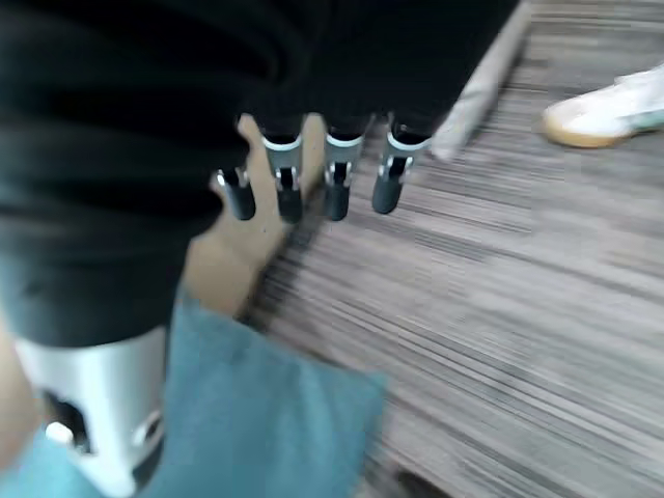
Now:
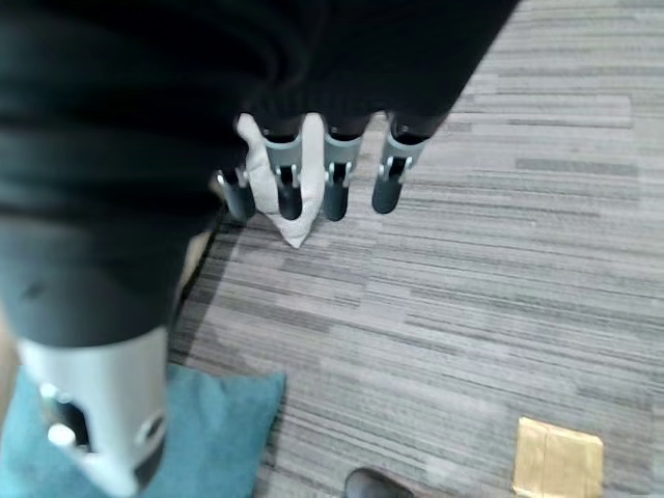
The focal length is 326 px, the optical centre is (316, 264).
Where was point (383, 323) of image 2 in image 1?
[543, 257]
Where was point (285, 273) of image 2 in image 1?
[418, 189]
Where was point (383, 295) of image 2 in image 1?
[546, 227]
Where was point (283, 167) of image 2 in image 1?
on the gripper
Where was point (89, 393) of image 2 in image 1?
on the gripper
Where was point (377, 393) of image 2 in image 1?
[526, 333]
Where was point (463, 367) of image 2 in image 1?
[650, 323]
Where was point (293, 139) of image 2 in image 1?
on the gripper
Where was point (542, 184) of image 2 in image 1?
out of view
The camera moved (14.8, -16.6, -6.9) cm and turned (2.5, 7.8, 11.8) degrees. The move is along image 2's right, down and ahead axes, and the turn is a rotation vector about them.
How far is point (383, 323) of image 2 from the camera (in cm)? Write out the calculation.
Match in image 1: (543, 257)
Lens distortion: small
Corrected for the turn = (543, 257) rotated by (-2.5, -7.8, -11.8) degrees = (478, 233)
Disparity in x = 478 - 383 = 95 px
Pixels from centre = 478 - 316 = 162 px
Depth = (focal length · move right - pixels from centre · move ahead) / disparity = (326 · 14.8 - 162 · (-6.9)) / 95 = (4824.8 - (-1117.8)) / 95 = 5942.6 / 95 = 62.6 cm
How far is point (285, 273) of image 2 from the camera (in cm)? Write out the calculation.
Match in image 1: (418, 189)
Lens distortion: small
Corrected for the turn = (418, 189) rotated by (-2.5, -7.8, -11.8) degrees = (355, 192)
Disparity in y = 192 - 273 = -81 px
Pixels from centre = 192 - 264 = -72 px
Depth = (focal length · move down - pixels from centre · move ahead) / disparity = (326 · (-16.6) - (-72) · (-6.9)) / (-81) = (-5411.6 - 496.8) / (-81) = -5908.4 / (-81) = 72.9 cm
